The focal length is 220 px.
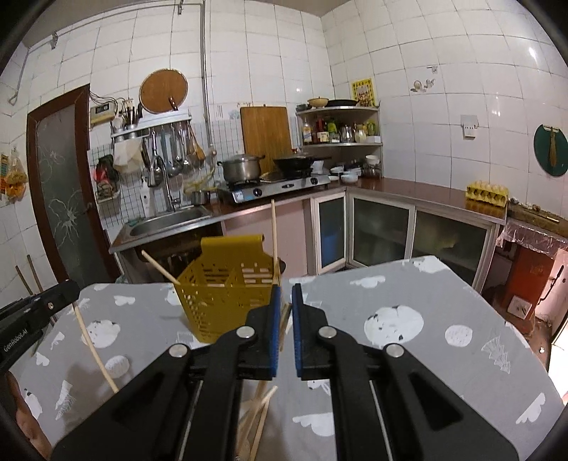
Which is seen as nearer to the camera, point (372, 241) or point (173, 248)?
point (173, 248)

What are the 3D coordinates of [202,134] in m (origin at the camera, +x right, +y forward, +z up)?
(-0.604, 1.406, 0.723)

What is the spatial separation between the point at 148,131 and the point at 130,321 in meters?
1.30

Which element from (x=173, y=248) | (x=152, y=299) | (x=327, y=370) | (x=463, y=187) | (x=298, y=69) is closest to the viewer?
(x=327, y=370)

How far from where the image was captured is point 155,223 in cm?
113.3

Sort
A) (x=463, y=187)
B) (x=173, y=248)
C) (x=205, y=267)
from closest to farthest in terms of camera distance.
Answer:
1. (x=205, y=267)
2. (x=173, y=248)
3. (x=463, y=187)

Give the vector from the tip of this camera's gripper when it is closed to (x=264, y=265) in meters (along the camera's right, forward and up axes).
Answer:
(-0.033, 0.214, -0.016)

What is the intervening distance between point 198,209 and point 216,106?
0.81m

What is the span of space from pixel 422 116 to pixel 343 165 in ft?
2.93

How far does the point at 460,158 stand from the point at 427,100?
503 mm

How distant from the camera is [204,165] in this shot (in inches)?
57.55

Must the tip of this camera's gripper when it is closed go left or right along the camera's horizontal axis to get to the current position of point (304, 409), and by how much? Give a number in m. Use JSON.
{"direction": "right", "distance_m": 0.024}

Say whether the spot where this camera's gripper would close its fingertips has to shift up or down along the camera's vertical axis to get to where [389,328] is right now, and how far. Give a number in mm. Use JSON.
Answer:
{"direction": "down", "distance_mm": 124}

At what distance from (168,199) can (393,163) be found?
5.864ft

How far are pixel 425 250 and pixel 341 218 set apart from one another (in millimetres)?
657

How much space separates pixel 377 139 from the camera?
1.65 metres

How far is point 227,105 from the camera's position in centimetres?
144.2

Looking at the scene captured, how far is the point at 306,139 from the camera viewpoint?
1.82 meters

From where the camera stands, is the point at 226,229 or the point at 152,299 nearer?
the point at 152,299

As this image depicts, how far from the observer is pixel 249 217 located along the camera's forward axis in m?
1.21

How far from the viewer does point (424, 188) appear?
4.189ft

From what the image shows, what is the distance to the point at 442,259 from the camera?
1.03 meters

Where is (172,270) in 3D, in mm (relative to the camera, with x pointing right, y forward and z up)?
(-825, 1442, -278)

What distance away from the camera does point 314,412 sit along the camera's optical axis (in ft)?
0.66

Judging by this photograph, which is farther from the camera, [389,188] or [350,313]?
[389,188]

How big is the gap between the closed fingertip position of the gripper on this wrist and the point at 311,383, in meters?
0.21

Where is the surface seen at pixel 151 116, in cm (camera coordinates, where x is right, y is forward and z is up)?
(-91.8, 114.0, 79.8)
